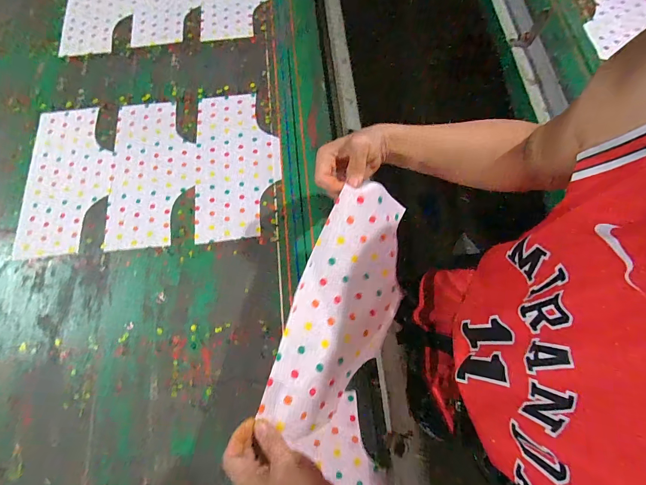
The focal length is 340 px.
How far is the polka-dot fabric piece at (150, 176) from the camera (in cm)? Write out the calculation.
Edges: (160, 103), (145, 248)
True size ~ 28.8 cm
Size in pixels = sqrt((160 - 145)**2 + (248 - 103)**2) = 146 px
Depth = focal length * true size / size in pixels = 340 * 28.8 / 146 = 67.1 cm
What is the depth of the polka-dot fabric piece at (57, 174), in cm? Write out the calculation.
Edges: (83, 109), (54, 255)
True size ~ 29.6 cm
Size in pixels = sqrt((83 - 54)**2 + (255 - 109)**2) = 149 px
Depth = focal length * true size / size in pixels = 340 * 29.6 / 149 = 67.5 cm
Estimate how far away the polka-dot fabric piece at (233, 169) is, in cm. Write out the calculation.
Edges: (237, 95), (237, 239)
True size ~ 28.5 cm
Size in pixels = 239 - 95 = 144 px
Depth = focal length * true size / size in pixels = 340 * 28.5 / 144 = 67.3 cm
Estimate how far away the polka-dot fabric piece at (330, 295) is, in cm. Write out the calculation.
Edges: (382, 185), (287, 439)
True size ~ 35.7 cm
Size in pixels = sqrt((382 - 287)**2 + (439 - 185)**2) = 271 px
Depth = focal length * true size / size in pixels = 340 * 35.7 / 271 = 44.8 cm
